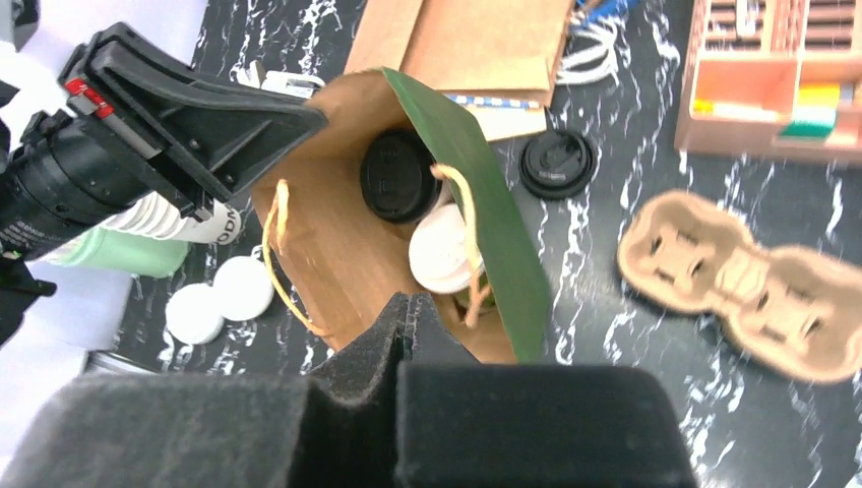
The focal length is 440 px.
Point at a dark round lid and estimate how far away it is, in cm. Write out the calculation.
Location: (558, 158)
Endpoints: (519, 164), (595, 164)
Size in the image = 595 - 519 = 76 px
Actual size: about 8.7 cm
Depth = focal length * actual size / size in the image = 440 * 8.7 / 76 = 50.4 cm
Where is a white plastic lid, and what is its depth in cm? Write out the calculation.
Location: (192, 317)
Endpoints: (182, 288), (202, 342)
Size in the image = sqrt((202 - 182)^2 + (342 - 288)^2) = 58 px
Actual size: about 9.0 cm
Depth = focal length * actual size / size in the image = 440 * 9.0 / 58 = 68.3 cm
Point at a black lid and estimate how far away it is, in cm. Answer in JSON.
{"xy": [399, 183], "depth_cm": 39.5}
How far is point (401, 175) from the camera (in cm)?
39.3
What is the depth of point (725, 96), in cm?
47.6
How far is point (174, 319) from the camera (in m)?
0.66
